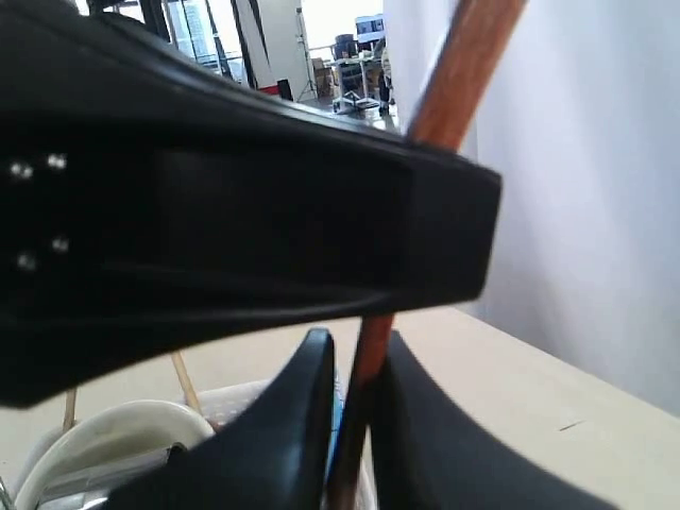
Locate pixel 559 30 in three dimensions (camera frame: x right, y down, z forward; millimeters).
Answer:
(299, -276, 715)

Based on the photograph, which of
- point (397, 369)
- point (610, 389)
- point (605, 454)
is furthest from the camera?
point (610, 389)

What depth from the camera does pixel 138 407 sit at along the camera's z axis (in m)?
0.354

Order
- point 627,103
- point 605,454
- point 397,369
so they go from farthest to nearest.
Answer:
point 627,103 → point 605,454 → point 397,369

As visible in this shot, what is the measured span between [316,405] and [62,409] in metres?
0.573

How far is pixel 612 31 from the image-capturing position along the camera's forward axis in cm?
65.8

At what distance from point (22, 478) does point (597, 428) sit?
1.371ft

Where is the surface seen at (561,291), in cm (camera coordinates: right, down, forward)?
(34.8, 9.0, 82.3)

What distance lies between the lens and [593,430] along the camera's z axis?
1.391ft

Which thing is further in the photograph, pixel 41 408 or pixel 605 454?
pixel 41 408

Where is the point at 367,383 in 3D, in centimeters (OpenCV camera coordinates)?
(0.5, 2.8, 10.0)

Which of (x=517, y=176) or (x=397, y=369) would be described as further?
(x=517, y=176)

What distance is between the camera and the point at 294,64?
4.261 metres

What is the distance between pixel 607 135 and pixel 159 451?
65.8 cm

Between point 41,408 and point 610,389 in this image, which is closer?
point 610,389

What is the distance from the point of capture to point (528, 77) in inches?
30.51

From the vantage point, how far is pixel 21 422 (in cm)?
54.3

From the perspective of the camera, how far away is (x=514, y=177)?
0.849 m

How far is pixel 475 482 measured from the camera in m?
0.060

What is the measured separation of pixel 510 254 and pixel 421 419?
34.16 inches

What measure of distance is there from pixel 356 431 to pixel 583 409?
1.361 feet

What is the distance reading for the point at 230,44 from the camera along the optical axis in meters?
3.912

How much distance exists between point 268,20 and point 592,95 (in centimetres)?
377.9
